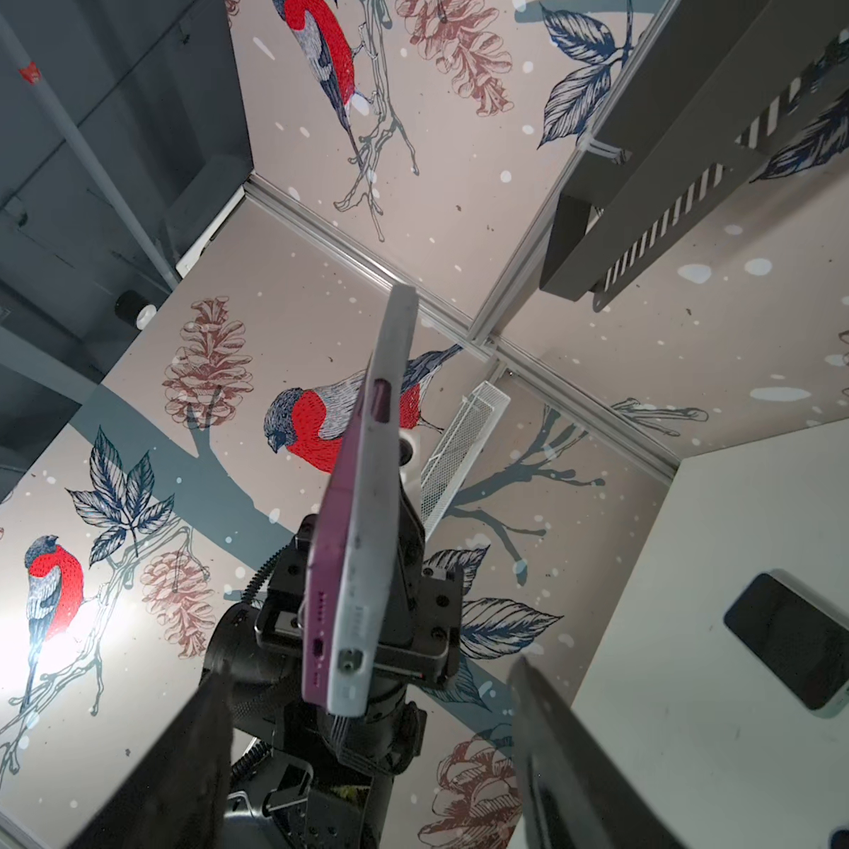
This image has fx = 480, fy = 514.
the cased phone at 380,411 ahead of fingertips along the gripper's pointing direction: 59 millimetres
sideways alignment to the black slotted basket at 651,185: right 183 millimetres
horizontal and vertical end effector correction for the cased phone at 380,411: right 1 millimetre and up 29 millimetres
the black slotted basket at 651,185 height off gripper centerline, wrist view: up 76 millimetres
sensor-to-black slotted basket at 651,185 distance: 316 millimetres
